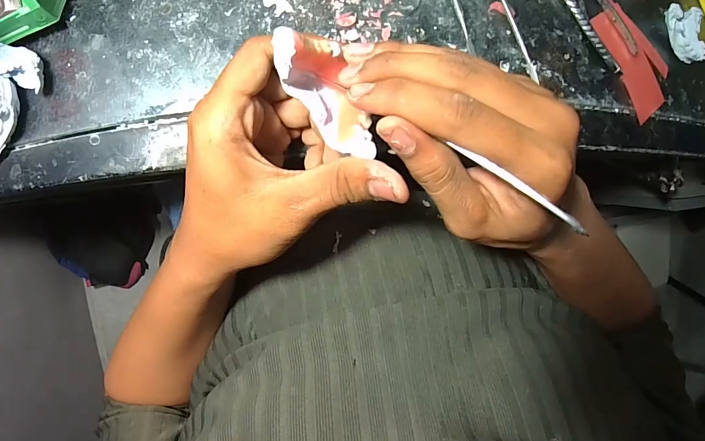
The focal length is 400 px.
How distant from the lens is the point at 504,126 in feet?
0.48

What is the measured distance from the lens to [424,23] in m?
0.26

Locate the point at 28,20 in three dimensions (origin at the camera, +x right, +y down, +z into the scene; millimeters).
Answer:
(-214, -148, 186)

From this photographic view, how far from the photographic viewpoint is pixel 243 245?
0.20 meters

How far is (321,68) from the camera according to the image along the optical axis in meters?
0.19

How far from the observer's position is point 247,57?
7.05 inches

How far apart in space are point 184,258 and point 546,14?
32.8 cm

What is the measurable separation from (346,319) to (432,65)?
162 millimetres

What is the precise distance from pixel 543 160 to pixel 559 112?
0.03 metres

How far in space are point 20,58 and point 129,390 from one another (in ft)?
0.95

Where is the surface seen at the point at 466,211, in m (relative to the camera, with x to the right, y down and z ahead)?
(0.054, -0.004, 0.182)

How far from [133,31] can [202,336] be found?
23.6cm

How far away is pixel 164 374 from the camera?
0.919ft

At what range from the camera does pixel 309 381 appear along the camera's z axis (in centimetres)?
23.2

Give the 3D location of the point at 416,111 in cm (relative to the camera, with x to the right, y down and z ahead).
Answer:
(2.7, -4.3, 15.6)

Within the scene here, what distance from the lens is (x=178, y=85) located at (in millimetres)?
238

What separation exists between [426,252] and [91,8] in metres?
0.30

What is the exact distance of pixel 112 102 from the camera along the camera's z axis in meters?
0.23
